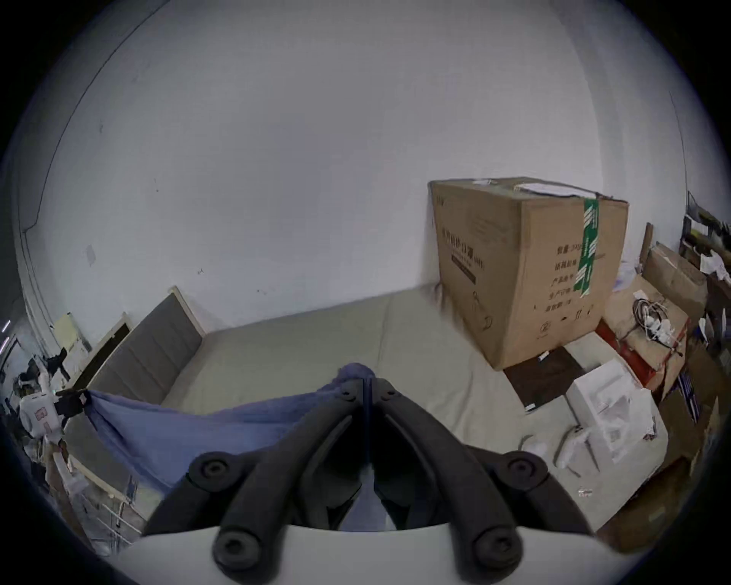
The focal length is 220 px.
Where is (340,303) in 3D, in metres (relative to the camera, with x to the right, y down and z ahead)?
(-0.130, 0.053, 1.106)

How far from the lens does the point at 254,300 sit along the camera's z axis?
108.1 centimetres

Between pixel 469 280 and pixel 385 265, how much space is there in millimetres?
441

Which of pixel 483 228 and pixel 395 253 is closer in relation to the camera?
pixel 483 228

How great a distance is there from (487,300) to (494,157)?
72.7 cm

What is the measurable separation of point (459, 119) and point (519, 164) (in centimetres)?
38.4

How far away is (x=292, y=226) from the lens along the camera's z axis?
0.909 metres

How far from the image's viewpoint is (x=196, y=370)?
85.6 cm

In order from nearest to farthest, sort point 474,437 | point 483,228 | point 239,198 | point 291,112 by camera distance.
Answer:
point 474,437
point 483,228
point 291,112
point 239,198

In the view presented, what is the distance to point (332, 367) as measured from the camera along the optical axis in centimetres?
73.6

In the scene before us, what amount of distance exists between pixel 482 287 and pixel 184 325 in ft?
4.975

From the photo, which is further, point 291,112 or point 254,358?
point 254,358

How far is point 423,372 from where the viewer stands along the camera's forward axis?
2.071 feet

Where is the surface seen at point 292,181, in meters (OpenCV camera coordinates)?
(-0.311, -0.474, 0.811)

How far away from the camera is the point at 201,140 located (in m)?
0.642

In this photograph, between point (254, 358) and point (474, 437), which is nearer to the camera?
point (474, 437)

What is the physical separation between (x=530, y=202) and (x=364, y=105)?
2.474 feet

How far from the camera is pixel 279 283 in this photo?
1.042 m

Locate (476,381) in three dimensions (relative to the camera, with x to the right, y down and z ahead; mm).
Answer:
(327, 259, 551)

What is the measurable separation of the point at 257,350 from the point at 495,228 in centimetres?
102.5

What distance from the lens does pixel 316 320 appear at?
1018 mm

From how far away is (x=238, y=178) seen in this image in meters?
0.771

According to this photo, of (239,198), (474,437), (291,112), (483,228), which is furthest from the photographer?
(239,198)
